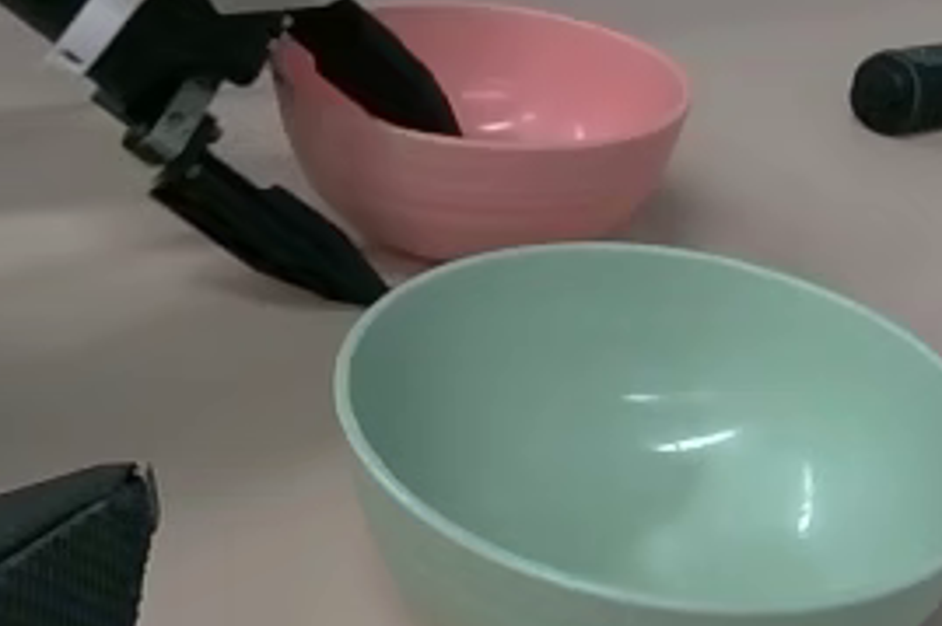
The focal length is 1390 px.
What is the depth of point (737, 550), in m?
0.31
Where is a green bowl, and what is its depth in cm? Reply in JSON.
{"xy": [670, 487], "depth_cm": 32.4}
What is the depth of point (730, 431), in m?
0.33
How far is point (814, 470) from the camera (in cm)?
32.6
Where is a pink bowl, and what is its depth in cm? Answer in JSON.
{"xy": [569, 110], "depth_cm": 48.3}
